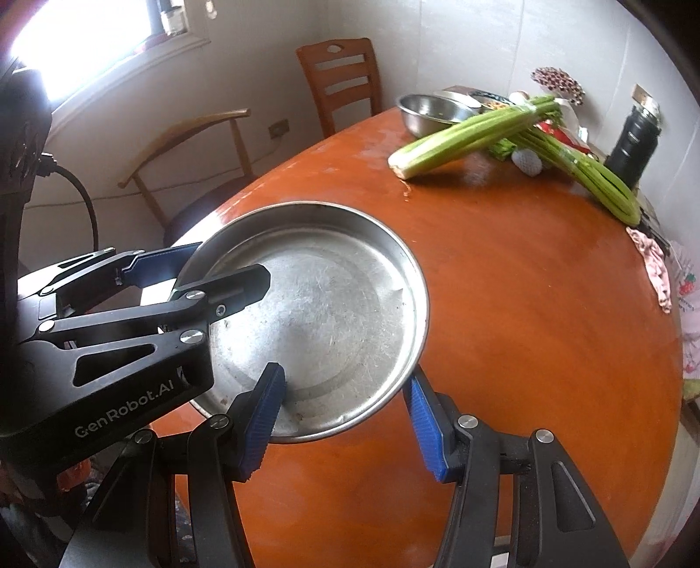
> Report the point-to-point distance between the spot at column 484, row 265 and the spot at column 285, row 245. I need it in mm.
235
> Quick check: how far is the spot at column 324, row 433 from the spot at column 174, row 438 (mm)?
61
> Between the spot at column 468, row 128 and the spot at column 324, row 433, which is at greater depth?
spot at column 468, row 128
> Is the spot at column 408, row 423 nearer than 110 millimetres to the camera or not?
no
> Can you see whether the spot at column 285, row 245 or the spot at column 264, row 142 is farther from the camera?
spot at column 264, row 142
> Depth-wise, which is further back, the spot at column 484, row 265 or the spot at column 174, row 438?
spot at column 484, row 265
